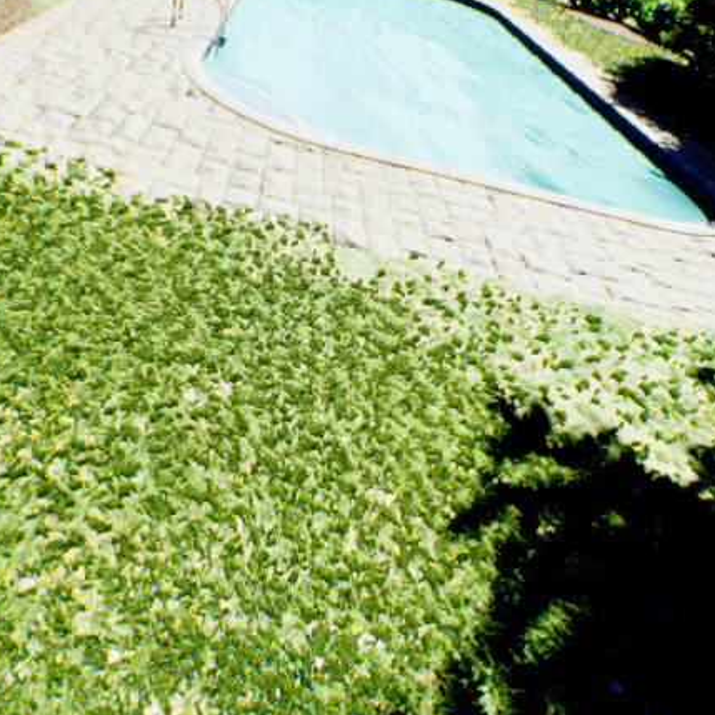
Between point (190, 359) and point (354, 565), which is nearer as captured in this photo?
point (354, 565)

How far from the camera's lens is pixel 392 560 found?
3.22 meters

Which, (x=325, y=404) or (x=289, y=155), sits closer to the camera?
(x=325, y=404)

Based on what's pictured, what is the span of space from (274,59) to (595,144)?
35.8 feet

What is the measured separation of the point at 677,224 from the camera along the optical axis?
28.6 feet

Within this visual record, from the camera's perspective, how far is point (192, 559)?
9.43 feet

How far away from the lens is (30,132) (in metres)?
5.25

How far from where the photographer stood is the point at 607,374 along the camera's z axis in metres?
5.34

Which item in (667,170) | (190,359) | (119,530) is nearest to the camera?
(119,530)

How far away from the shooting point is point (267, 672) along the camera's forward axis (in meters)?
2.70

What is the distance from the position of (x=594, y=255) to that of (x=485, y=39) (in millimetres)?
19808

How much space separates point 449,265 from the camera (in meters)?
5.87

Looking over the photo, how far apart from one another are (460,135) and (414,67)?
29.1 ft

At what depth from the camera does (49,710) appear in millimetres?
2271

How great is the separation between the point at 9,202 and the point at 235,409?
2.90 metres

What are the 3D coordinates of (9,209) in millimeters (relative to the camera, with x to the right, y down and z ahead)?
(-3097, -1313, 4308)

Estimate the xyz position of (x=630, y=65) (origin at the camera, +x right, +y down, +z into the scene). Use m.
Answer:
(9.80, -10.64, 19.53)

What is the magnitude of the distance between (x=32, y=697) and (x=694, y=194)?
500 inches

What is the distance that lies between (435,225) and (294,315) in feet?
8.91

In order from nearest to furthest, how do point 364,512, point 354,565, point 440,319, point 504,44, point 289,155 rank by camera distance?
1. point 354,565
2. point 364,512
3. point 440,319
4. point 289,155
5. point 504,44

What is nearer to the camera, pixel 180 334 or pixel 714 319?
pixel 180 334

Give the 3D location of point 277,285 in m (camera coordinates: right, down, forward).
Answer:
(-0.73, -0.65, 4.65)

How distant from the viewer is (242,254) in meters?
4.86
